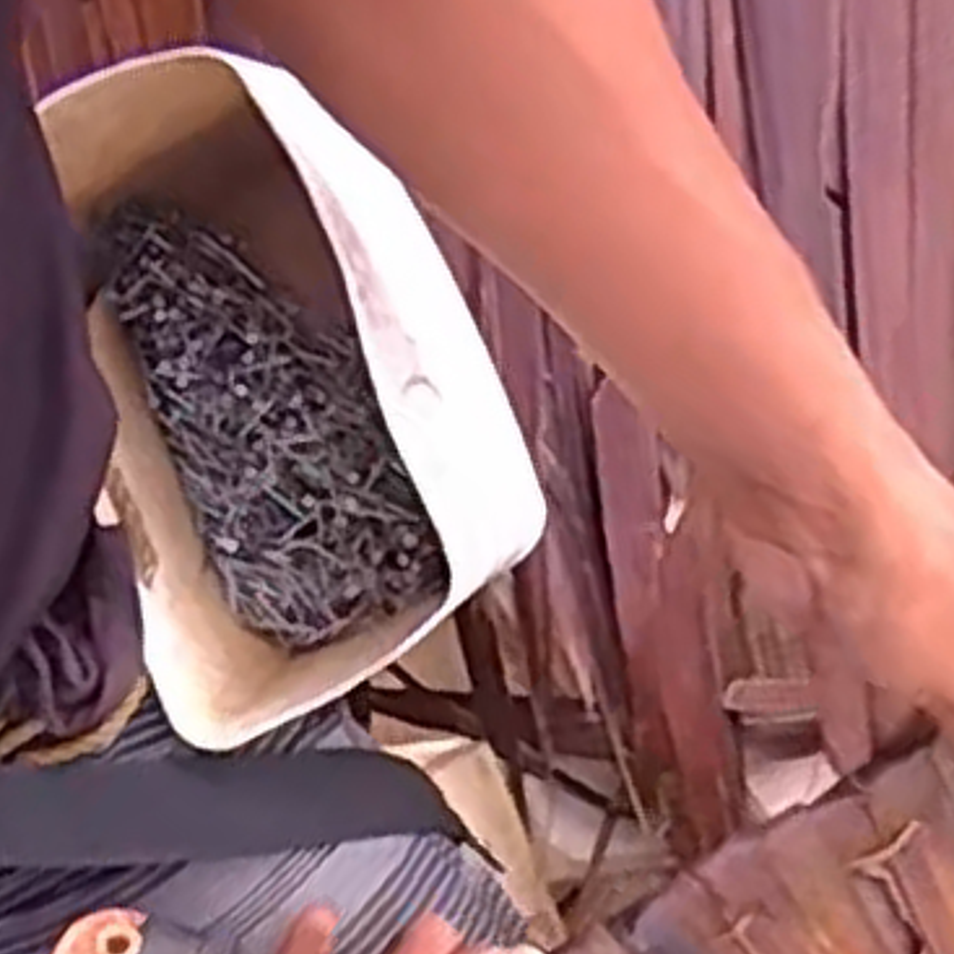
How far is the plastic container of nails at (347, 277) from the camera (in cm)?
52.3
